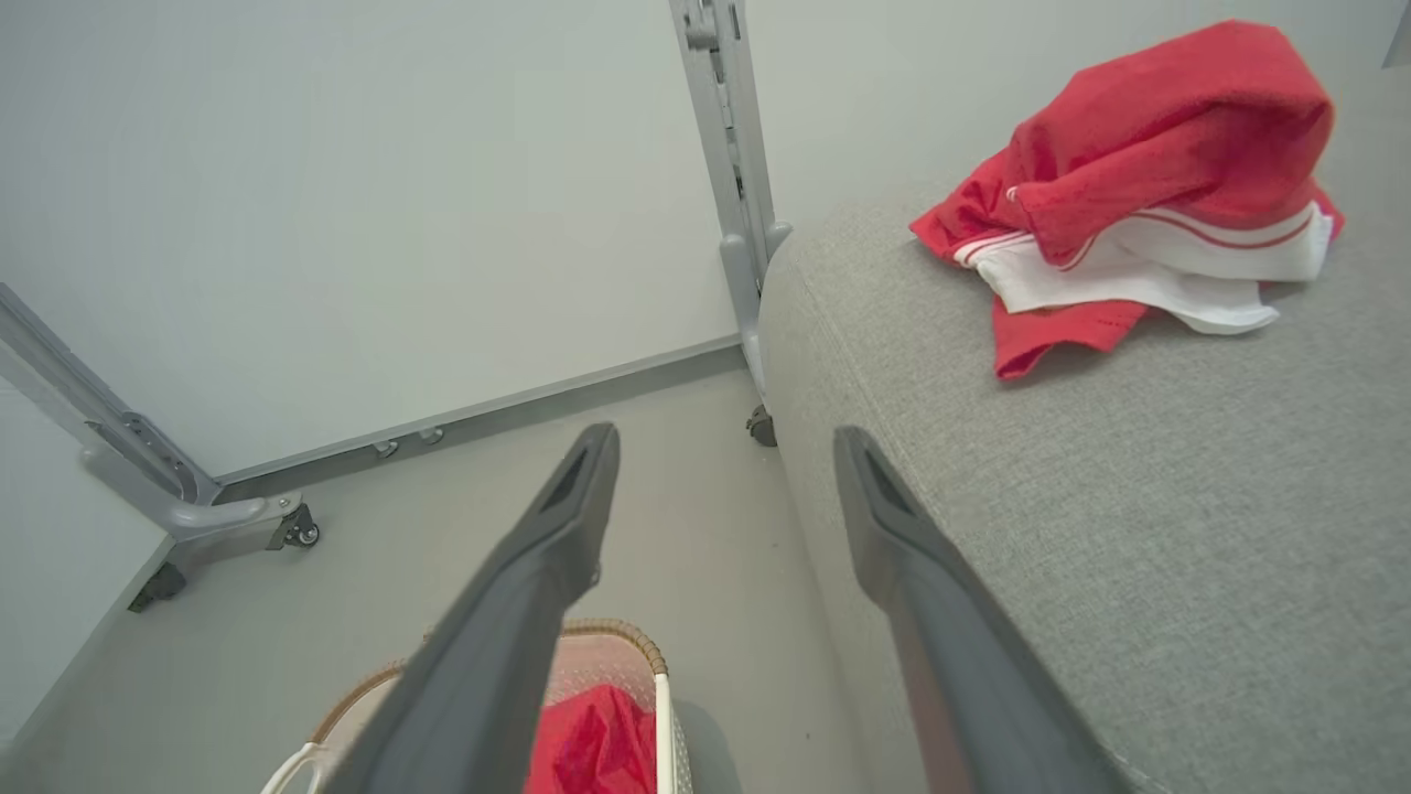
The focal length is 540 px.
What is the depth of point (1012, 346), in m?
0.246
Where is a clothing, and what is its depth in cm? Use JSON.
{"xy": [1183, 130], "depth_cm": 20.0}
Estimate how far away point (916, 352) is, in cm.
29.7
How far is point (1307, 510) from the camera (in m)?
0.166
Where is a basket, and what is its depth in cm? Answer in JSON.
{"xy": [604, 652], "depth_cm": 43.6}
